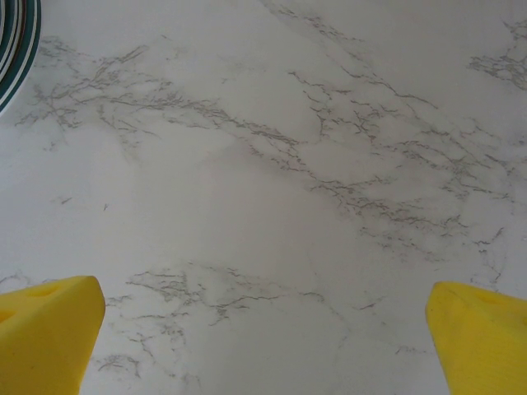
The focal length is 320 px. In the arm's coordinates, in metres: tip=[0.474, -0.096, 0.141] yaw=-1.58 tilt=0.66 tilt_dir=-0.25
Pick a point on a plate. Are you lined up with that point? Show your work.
Plate: pixel (22, 62)
Going straight down, the gripper lands at: (231, 262)
Error right in the picture ≈ -0.125 m
Error up in the picture ≈ 0.115 m
Picture right, in the arm's axes = (cos(yaw), sin(yaw)) = (cos(-1.58), sin(-1.58)) = (-0.009, -1.000)
Picture up, in the arm's axes = (-sin(yaw), cos(yaw)) = (1.000, -0.009)
Move = error right * picture right + error up * picture up = -0.125 * (-0.009, -1.000) + 0.115 * (1.000, -0.009) = (0.116, 0.124) m
Target = tip + move = (0.474, -0.096) + (0.116, 0.124) = (0.590, 0.028) m
Length of the move = sqrt(0.116^2 + 0.124^2) = 0.170 m
Lined up (within 0.02 m)? 0.170 >= 0.02, so no
